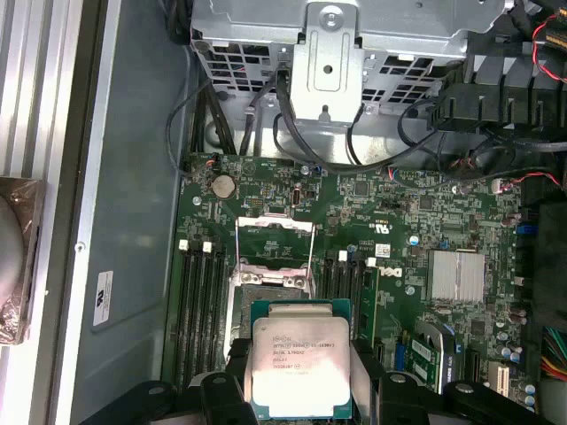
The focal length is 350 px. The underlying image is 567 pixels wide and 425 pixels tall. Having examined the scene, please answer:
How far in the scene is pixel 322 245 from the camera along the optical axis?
311mm

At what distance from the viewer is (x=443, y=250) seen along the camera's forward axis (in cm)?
30.8

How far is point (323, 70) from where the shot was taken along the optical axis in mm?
240

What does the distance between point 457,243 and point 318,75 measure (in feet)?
0.62

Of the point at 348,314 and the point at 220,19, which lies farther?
the point at 220,19

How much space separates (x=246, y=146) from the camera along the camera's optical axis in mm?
334

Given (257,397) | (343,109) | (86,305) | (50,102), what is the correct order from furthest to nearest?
(50,102)
(343,109)
(86,305)
(257,397)

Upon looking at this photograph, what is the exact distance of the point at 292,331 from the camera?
15.4 cm

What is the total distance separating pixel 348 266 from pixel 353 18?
19.1cm

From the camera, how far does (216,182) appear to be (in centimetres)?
31.1

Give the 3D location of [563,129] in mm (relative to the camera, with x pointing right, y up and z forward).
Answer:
(197, 61, 243)

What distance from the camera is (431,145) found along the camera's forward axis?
31.4 cm

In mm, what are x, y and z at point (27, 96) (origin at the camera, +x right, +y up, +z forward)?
(-257, 121, 352)

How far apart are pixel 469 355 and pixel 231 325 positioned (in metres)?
0.21

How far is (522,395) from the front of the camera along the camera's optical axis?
30.0 cm

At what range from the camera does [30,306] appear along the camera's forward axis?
334 millimetres

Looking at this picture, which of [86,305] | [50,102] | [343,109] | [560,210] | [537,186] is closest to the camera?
[86,305]

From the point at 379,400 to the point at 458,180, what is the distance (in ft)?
0.85

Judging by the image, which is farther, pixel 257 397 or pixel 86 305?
pixel 86 305

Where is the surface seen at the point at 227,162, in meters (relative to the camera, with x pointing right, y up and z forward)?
(-0.049, 0.049, 0.318)

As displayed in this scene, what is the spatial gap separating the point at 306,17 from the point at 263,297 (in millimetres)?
221

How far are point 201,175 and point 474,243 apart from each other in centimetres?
25.0

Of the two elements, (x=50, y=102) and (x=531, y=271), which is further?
(x=50, y=102)
